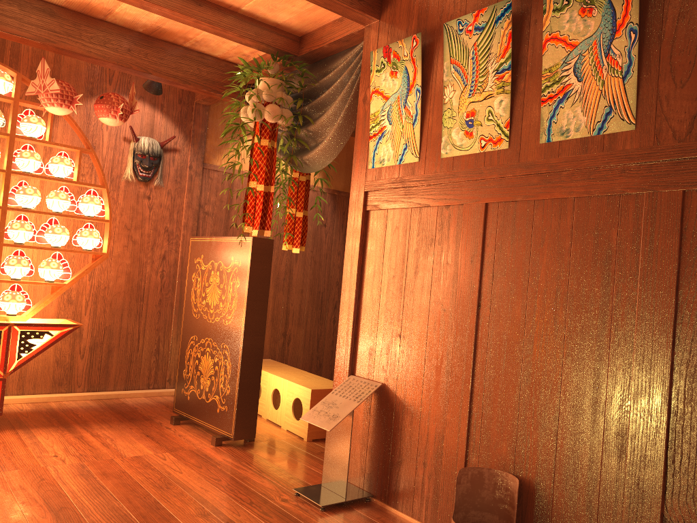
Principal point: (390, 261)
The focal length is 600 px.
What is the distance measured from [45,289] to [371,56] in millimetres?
2969

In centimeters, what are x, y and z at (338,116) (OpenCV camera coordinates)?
(-30, -85, 352)

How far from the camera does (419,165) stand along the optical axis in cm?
281

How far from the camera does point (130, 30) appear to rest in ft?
12.7

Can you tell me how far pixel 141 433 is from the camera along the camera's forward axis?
3682 mm

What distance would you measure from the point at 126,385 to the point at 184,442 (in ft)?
4.68

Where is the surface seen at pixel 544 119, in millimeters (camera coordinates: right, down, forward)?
(585, -538, 2282)

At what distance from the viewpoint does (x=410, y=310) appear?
2.80 metres

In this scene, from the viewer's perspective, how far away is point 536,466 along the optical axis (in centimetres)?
221

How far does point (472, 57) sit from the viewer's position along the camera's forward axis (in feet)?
8.41

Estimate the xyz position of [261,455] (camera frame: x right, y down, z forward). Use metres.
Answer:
(-0.74, 1.11, 3.44)

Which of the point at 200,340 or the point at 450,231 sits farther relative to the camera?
the point at 200,340

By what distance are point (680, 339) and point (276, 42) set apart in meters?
2.87

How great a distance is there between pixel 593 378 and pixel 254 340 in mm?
2145

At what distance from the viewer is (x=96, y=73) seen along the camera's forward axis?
4.51 metres

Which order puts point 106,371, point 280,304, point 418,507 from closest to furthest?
point 418,507, point 106,371, point 280,304

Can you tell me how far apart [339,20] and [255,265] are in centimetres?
150

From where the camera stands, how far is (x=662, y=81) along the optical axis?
1.95 meters

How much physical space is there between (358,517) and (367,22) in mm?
2453

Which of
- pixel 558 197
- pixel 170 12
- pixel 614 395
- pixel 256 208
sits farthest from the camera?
pixel 256 208

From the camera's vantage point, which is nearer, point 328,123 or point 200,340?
point 328,123

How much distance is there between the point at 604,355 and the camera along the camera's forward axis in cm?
205

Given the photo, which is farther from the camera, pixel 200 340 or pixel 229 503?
pixel 200 340
